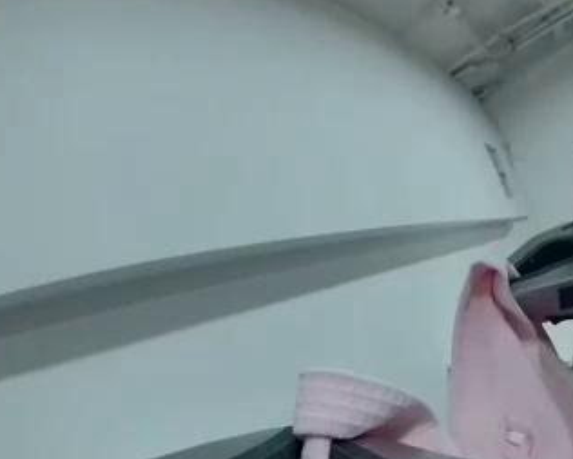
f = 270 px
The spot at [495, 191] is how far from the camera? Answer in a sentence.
The camera is separated from the spot at [495, 191] by 78.5 inches.

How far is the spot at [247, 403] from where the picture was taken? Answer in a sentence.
The distance between the lens and the spot at [247, 403] is 25.5 inches.

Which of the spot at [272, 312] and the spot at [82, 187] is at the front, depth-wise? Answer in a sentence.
In the depth comparison of the spot at [272, 312] and the spot at [82, 187], the closer one is the spot at [82, 187].

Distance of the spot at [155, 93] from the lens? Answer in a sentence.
From the viewpoint of this photo, the spot at [155, 93] is 28.9 inches away.

